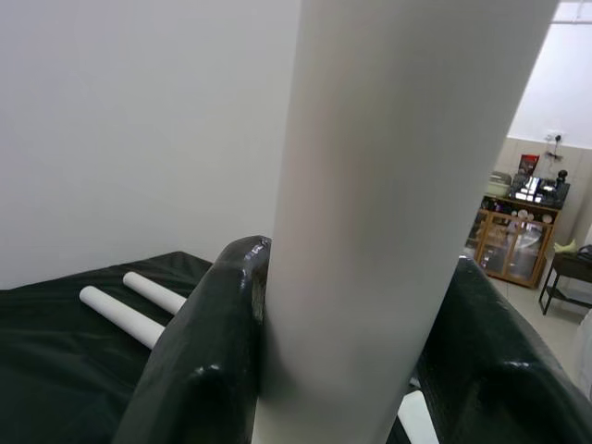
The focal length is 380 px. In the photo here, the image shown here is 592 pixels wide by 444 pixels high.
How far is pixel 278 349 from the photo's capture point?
6.6cm

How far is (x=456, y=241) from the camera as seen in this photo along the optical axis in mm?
58

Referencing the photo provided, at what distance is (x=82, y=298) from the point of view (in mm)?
624

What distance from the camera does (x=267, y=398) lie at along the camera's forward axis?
0.072 m

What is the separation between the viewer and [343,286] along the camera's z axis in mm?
57

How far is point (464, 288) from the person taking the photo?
0.067m

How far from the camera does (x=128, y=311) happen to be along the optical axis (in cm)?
57.3

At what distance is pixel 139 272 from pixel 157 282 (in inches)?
2.22

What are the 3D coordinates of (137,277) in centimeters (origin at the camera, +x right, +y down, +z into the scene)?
(-30.3, 10.5, 69.4)

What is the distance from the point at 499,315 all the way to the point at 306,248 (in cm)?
3.3

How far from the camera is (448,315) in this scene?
0.213 ft

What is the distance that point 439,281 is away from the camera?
60 mm

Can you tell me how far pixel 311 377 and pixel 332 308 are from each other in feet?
0.052

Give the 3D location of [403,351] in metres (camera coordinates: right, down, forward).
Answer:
(0.018, 0.022, 0.064)

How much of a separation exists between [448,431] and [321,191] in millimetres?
45

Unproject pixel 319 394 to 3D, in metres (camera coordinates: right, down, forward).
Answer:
(0.003, 0.031, 0.067)
